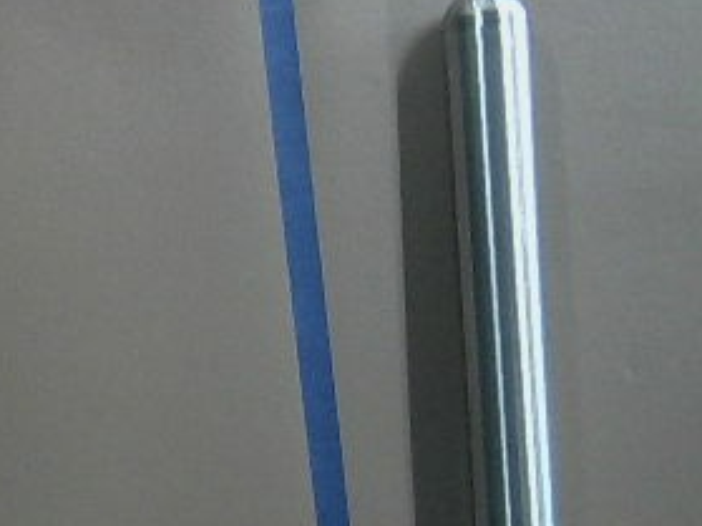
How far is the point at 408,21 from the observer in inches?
13.60

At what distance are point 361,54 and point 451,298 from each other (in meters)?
0.077

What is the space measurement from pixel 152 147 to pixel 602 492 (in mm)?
171

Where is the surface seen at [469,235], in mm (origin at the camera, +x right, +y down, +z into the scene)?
(33, -8, 345)

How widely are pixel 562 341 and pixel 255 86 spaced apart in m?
0.119

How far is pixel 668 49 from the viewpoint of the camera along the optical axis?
360 millimetres

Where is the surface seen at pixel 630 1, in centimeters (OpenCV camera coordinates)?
(8.1, -7.7, 35.6)

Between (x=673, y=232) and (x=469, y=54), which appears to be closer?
(x=469, y=54)

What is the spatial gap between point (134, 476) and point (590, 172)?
0.162 meters

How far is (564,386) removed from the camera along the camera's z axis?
36.5cm

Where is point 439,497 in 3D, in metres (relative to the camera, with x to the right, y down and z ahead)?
(0.026, 0.070, 0.362)

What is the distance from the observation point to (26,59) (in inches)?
12.89

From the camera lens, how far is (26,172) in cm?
33.1

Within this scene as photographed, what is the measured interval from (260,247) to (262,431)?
0.055 meters

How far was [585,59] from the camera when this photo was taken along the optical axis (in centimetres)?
35.6

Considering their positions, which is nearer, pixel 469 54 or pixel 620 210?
pixel 469 54

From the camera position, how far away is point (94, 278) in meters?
0.337

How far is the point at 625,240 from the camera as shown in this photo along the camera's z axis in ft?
1.193

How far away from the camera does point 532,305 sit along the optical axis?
0.347 m

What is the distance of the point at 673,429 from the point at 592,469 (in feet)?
0.089

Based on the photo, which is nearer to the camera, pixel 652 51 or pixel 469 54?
pixel 469 54
